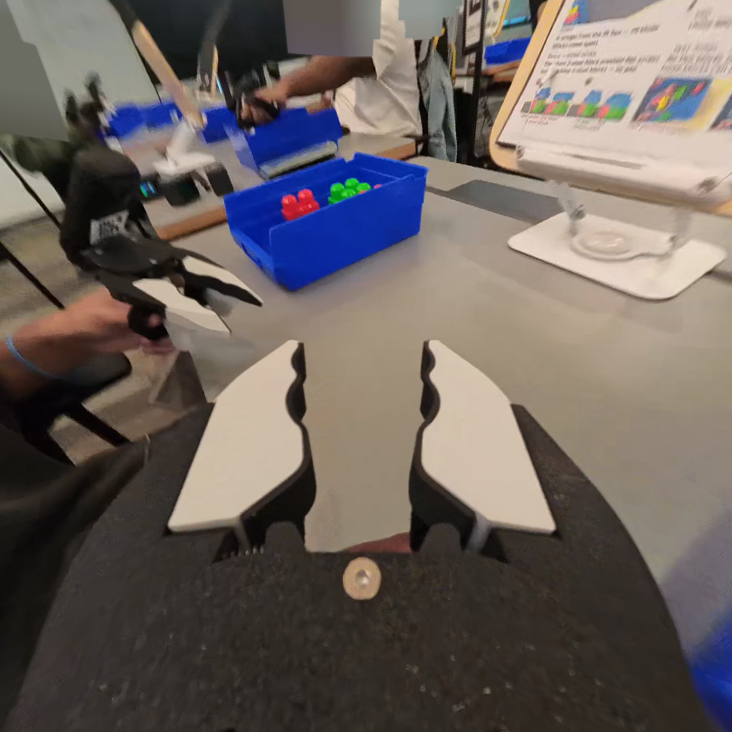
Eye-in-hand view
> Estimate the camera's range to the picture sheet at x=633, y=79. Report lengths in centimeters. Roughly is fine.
Roughly 31 centimeters.
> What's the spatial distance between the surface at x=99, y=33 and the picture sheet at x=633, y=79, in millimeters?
Around 4782 millimeters.
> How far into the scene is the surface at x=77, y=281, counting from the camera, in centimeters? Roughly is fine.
Roughly 236 centimeters from the viewpoint.
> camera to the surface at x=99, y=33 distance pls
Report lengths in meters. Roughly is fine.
Estimated at 2.91 meters.
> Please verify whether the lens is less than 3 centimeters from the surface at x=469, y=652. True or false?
false
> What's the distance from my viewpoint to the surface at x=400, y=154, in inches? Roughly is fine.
The depth is 35 inches.
